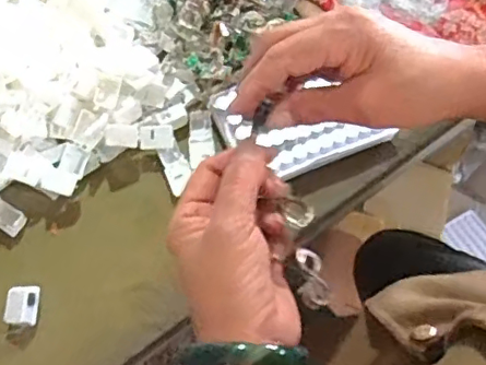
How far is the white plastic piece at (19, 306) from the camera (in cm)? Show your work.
Edges: (19, 286), (19, 327)
Physical size ≈ 2.9 cm
Size in pixels = 327 - 286 = 41 px
Focal length ≈ 610 px
Depth = focal length · physical size / size in pixels = 610 · 2.9 / 41 = 43.1 cm
